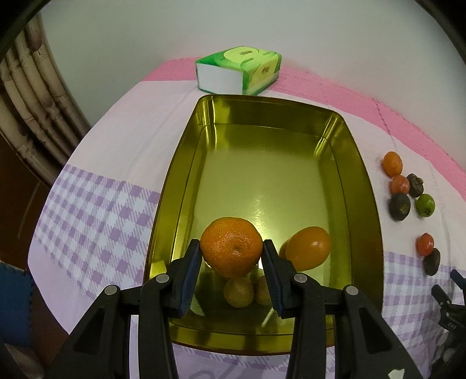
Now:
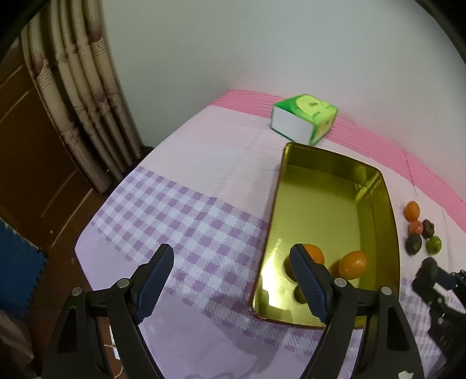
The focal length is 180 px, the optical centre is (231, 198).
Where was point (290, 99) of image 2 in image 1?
[218, 53]
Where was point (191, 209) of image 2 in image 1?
[103, 200]
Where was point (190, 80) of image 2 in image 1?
[126, 62]
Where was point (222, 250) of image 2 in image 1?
[131, 244]
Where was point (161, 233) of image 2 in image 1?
[80, 232]
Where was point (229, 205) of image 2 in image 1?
[138, 187]
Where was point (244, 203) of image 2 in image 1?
[155, 181]
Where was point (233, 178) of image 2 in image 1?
[147, 154]
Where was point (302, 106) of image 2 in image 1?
[231, 56]
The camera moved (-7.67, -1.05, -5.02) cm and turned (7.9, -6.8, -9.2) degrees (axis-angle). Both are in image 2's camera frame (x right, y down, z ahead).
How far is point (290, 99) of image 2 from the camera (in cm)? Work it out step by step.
Match in image 1: (218, 53)
Lens distortion: too large to triangulate
Depth by eye ≈ 31.2 cm
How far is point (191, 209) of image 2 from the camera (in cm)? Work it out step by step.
Match in image 1: (103, 200)
Lens distortion: too large to triangulate
Depth by eye ≈ 24.2 cm
